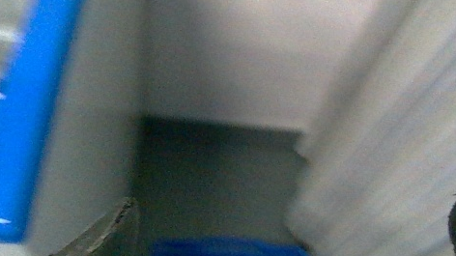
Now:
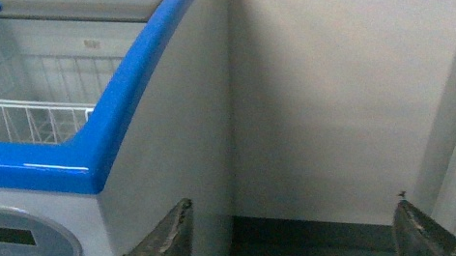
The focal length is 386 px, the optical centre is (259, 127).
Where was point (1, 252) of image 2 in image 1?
out of view
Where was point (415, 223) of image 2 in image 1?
on the gripper
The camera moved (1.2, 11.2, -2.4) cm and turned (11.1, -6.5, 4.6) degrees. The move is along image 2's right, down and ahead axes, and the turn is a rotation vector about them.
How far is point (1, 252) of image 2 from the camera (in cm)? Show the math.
Same point in image 1: out of view, so can't triangulate
Estimated depth ≈ 30.3 cm
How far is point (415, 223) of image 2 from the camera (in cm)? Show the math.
Same point in image 1: it moves with the camera, so can't triangulate
Estimated depth ≈ 8.6 cm
